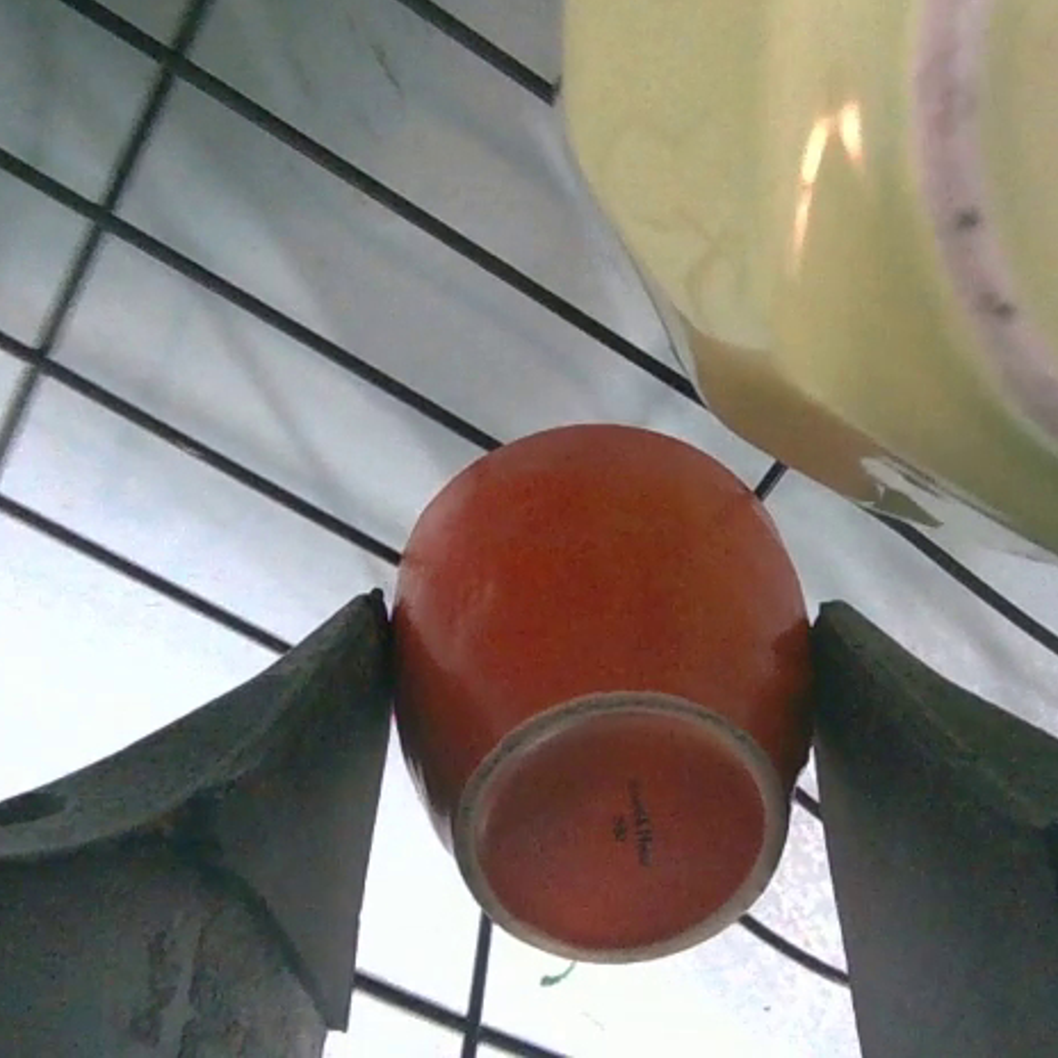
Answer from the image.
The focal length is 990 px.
Could you tell me the width of the small red cup? [centimeters] Round it. Return JSON.
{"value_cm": 5}
At what distance from the camera does the small red cup appear? [centimeters] Round it. Return JSON.
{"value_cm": 12}
